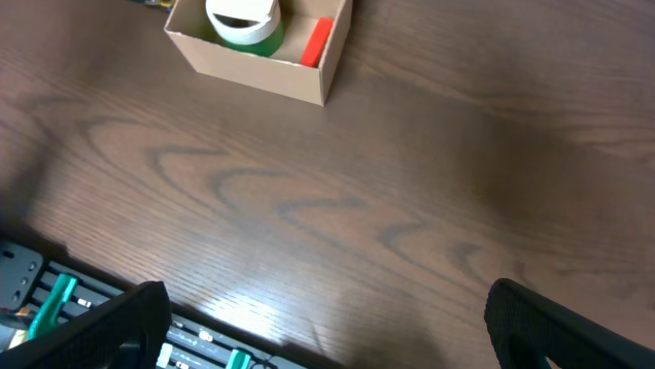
**For this image, determine the depth of the point at (247, 108). Roughly is fine.**
About 464mm

**How far does the camera sit from the point at (248, 271)? Roughly is fine.**
About 423mm

**Is the camera closer to the point at (368, 34) than to the point at (541, 287)? (yes/no)**
No

**Checking: how far is the point at (576, 195) from my camera right now? Roughly is fine.**
About 435mm

**how far away is the point at (446, 330) from the camera in this shot
Roughly is fine.**
About 406mm

